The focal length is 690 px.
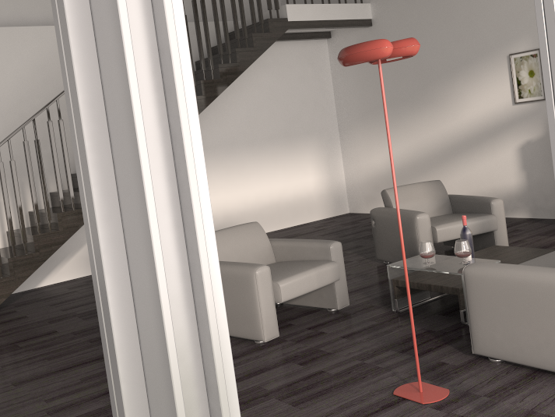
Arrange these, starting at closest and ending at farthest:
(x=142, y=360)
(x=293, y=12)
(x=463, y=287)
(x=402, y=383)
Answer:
(x=142, y=360), (x=402, y=383), (x=463, y=287), (x=293, y=12)

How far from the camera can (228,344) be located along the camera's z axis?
150cm

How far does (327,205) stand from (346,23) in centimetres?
273

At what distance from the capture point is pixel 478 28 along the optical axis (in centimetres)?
828

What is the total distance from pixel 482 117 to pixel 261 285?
4.90m

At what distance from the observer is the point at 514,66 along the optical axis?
26.2 feet

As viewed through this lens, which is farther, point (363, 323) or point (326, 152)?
point (326, 152)

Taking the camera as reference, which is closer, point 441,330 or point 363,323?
point 441,330

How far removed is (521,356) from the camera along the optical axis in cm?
372

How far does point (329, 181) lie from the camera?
1050 cm

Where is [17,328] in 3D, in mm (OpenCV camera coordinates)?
(-2303, 1061, 6099)

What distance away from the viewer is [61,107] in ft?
26.4

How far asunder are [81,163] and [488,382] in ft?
9.41

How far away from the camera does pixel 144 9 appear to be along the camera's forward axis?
136 cm

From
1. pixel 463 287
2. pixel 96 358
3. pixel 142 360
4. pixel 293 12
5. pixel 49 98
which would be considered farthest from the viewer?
pixel 293 12

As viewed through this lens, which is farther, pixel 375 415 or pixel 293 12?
pixel 293 12

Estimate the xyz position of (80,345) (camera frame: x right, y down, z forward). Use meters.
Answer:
(-1.51, 1.05, 5.30)

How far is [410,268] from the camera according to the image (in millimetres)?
4899

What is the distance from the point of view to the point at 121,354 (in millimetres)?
1431

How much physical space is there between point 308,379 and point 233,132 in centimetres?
588

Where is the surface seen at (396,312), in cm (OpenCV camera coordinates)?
(86, 75, 511)

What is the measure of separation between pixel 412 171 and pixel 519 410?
6.46 meters

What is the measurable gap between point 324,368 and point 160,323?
115 inches
